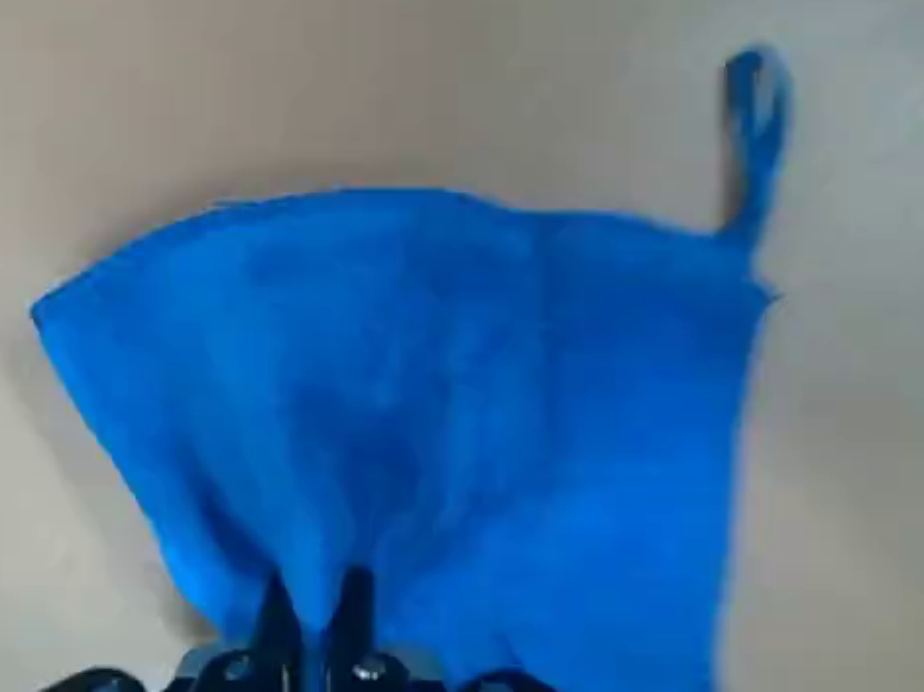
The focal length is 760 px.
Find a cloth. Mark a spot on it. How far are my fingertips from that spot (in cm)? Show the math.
Where the fingertips would meet: pixel (324, 604), depth ≈ 15.6 cm
Cloth: pixel (470, 398), depth ≈ 15.8 cm
Forward = object depth − fingertip depth = 15.8 − 15.6 = 0.2 cm
Right of the fingertips ≈ 3.0 cm
Down from the fingertips ≈ -4.2 cm
Distance = √(forward² + right² + down²) = √(0.2² + 3.0² + (-4.2)²) = 5.2 cm
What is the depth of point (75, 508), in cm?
18.3
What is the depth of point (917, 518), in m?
0.186
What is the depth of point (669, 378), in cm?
16.8
